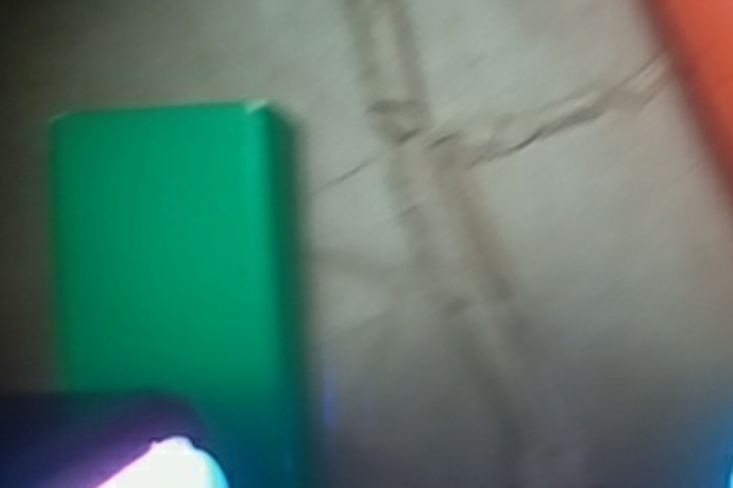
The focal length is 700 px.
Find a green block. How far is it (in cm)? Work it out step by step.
Pixel: (176, 214)
Edges: (59, 355), (301, 341)
Apparent size = √((301 - 59)² + (355 - 341)²) = 242 px
Physical size ≈ 3.1 cm
Depth = focal length · physical size / apparent size = 700 · 3.1 / 242 = 9.0 cm
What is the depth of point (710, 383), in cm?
10.2
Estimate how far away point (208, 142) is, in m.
0.090
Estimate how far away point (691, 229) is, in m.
0.104
